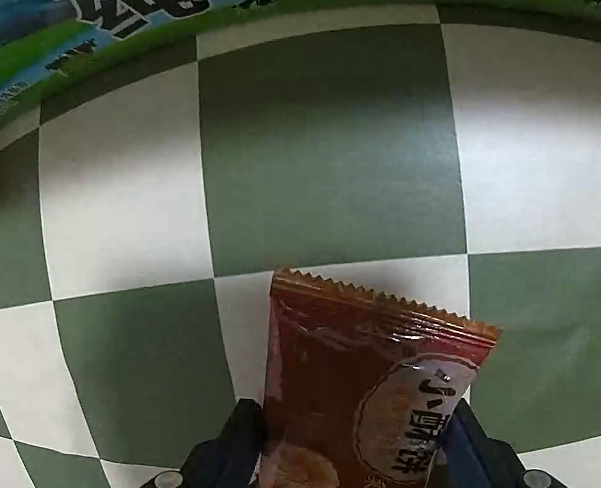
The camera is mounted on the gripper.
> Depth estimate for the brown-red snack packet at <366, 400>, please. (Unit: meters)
0.092 meters
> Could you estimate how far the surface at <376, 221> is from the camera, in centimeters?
10.0 centimeters
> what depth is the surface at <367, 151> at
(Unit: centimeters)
10.0 centimeters
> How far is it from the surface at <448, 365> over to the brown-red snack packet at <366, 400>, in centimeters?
2.3 centimeters
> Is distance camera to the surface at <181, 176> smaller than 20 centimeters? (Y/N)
Y
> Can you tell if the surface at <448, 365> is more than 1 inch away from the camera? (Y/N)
Y
